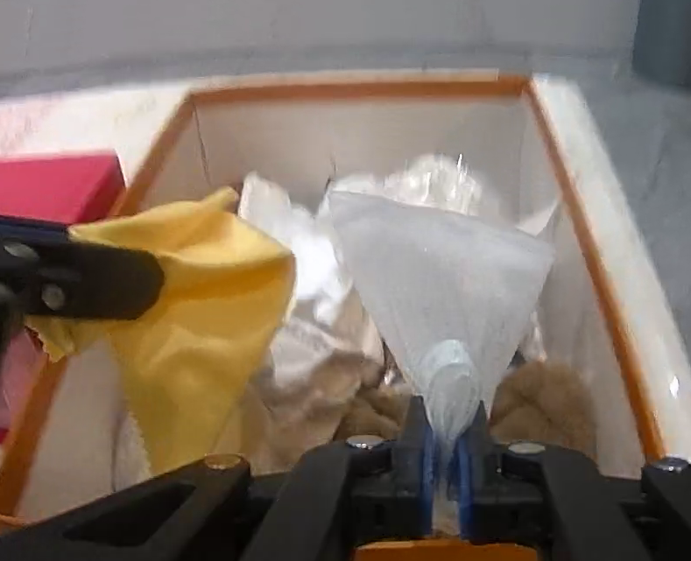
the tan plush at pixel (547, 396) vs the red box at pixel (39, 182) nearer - The tan plush
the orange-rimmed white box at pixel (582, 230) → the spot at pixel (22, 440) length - 233 millimetres
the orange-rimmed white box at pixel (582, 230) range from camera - 264 millimetres
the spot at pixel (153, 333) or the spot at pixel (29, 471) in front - The spot at pixel (153, 333)
